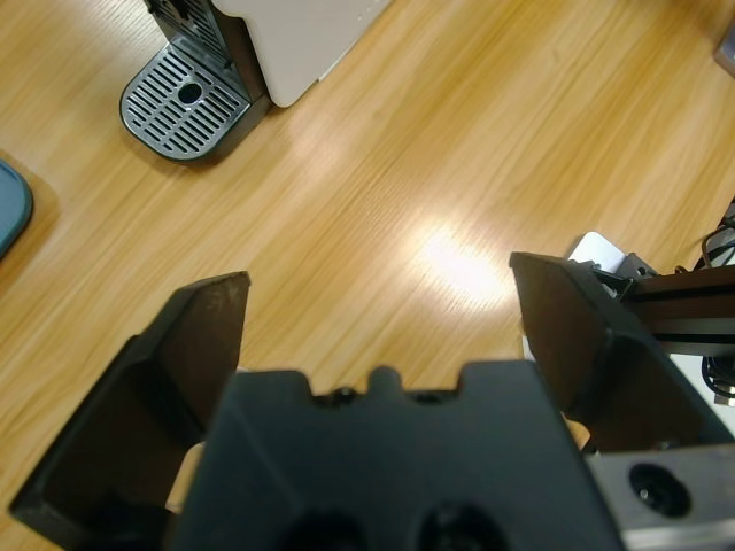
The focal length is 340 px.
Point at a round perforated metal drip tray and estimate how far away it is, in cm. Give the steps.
Pixel: (177, 108)
Edges: (138, 75), (220, 141)
Apparent size = √((220 − 138)² + (141 − 75)²) = 105 px
Real size ≈ 8.3 cm
Distance from the camera = focal length × real size / apparent size = 340 × 8.3 / 105 = 26.9 cm
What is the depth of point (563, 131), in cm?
32.2
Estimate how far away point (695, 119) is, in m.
0.337
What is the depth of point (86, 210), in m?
0.276
